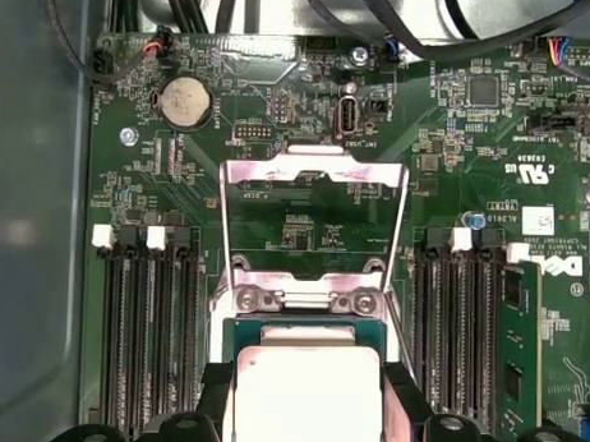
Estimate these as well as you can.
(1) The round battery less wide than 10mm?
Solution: no
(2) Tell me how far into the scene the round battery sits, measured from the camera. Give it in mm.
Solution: Depth: 203mm.
